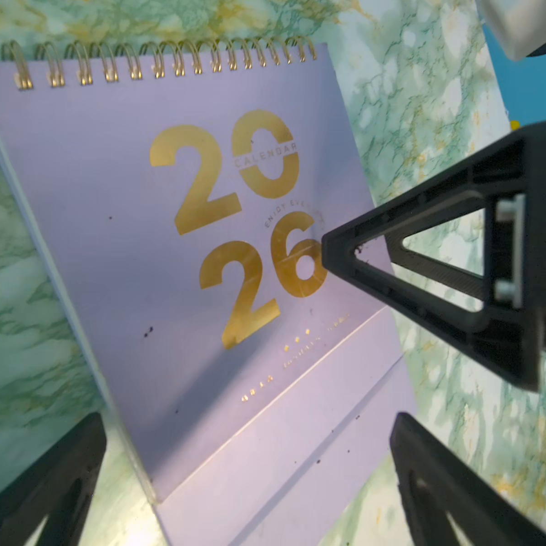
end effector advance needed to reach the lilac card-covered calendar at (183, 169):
53 mm
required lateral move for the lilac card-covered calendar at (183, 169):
left
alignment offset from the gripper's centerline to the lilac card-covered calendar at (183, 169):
22 mm to the left, then 64 mm up
